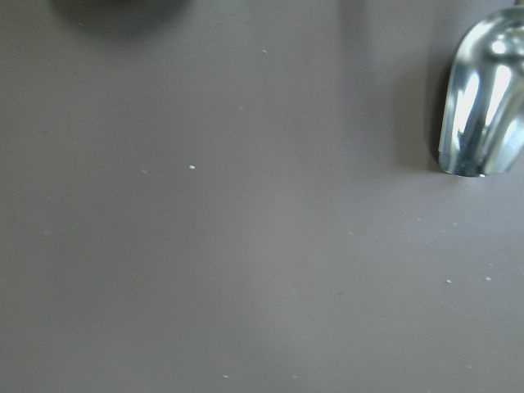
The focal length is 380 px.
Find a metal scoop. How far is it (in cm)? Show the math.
Pixel: (483, 124)
Endpoints: (481, 20), (481, 175)
Apparent size = 175 − 20 = 155 px
Actual size ≈ 13.4 cm
Depth = focal length × actual size ÷ apparent size = 380 × 13.4 ÷ 155 = 32.9 cm
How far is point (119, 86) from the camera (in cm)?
34.6
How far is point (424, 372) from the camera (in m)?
0.365
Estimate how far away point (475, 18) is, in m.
0.363
